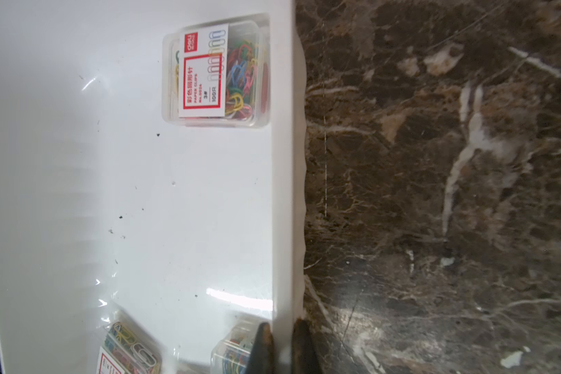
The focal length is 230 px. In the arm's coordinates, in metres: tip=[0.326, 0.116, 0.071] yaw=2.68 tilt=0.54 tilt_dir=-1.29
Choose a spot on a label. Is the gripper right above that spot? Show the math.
Label: at (204, 42)
Spot straight below the gripper: (319, 280)
Error right in the picture ~ -0.063 m
Error up in the picture ~ 0.136 m
Picture right, in the arm's axes = (cos(yaw), sin(yaw)) = (cos(2.68), sin(2.68)) = (-0.895, 0.445)
Picture up, in the arm's axes = (-sin(yaw), cos(yaw)) = (-0.445, -0.895)
Move = error right * picture right + error up * picture up = -0.063 * (-0.895, 0.445) + 0.136 * (-0.445, -0.895) = (-0.004, -0.150) m
Target = tip + move = (0.326, 0.116) + (-0.004, -0.150) = (0.322, -0.034) m
Distance to move = sqrt((-0.004)**2 + (-0.150)**2) = 0.150 m
Lined up (within 0.02 m)? 0.150 >= 0.02, so no
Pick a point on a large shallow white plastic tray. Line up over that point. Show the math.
Large shallow white plastic tray: at (131, 208)
Spot straight below the gripper: (319, 280)
Error right in the picture ~ -0.150 m
Error up in the picture ~ 0.041 m
Picture right, in the arm's axes = (cos(yaw), sin(yaw)) = (cos(2.68), sin(2.68)) = (-0.895, 0.445)
Picture up, in the arm's axes = (-sin(yaw), cos(yaw)) = (-0.445, -0.895)
Move = error right * picture right + error up * picture up = -0.150 * (-0.895, 0.445) + 0.041 * (-0.445, -0.895) = (0.116, -0.103) m
Target = tip + move = (0.326, 0.116) + (0.116, -0.103) = (0.442, 0.013) m
Distance to move = sqrt(0.116**2 + (-0.103)**2) = 0.155 m
Lined up to begin with (within 0.02 m)? 0.155 >= 0.02, so no
